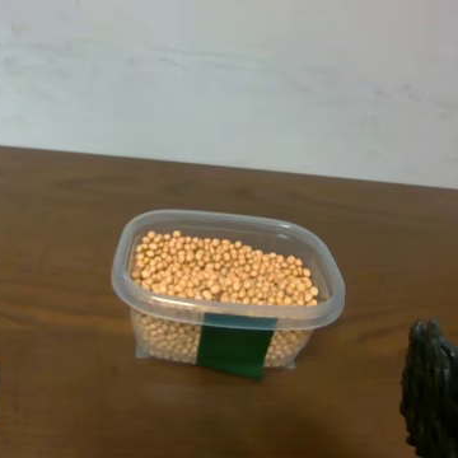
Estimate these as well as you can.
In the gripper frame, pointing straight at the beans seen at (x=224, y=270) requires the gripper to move down.
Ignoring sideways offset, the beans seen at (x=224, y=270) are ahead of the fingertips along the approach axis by 19.4 centimeters.
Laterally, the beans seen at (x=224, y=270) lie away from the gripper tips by 2.4 centimeters right.
